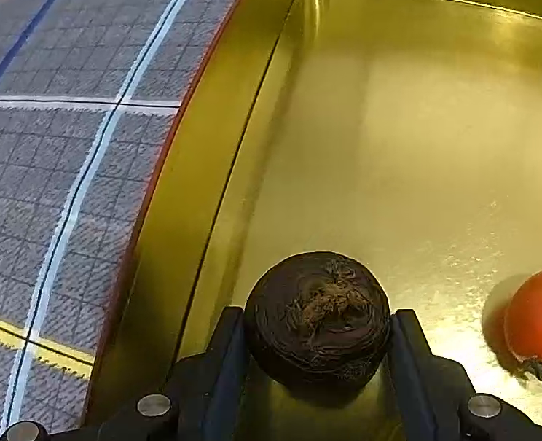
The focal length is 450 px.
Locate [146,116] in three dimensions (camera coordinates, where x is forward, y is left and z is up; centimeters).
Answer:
(18.5, 5.4, 4.4)

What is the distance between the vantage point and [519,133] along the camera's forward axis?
0.506ft

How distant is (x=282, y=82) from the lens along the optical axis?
0.587 ft

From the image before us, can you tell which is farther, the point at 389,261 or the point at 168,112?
the point at 168,112

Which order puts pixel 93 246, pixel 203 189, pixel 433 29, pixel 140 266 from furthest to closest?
pixel 433 29, pixel 93 246, pixel 203 189, pixel 140 266

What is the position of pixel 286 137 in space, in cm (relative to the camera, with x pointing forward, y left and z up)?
(16.7, -0.6, 3.1)

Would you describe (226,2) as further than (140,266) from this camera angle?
Yes

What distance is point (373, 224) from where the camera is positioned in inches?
5.80

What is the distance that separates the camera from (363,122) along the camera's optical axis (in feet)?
0.543

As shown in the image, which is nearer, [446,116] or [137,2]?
[446,116]

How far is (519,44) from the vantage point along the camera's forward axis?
17.3 cm

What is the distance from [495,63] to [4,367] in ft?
0.784

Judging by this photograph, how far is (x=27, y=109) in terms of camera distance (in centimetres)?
20.1

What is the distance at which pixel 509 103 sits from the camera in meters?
0.161

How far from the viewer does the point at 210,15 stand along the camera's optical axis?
8.25 inches

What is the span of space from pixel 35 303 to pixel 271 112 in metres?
0.120

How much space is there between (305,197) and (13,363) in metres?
0.129

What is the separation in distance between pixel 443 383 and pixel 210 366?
0.049 m

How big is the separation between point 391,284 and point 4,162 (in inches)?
7.18

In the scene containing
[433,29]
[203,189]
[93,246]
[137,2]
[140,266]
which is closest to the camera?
[140,266]

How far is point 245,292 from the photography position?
14.3cm

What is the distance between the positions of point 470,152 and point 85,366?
0.160 m

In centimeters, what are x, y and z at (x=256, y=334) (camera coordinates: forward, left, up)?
(11.2, 0.4, -2.9)
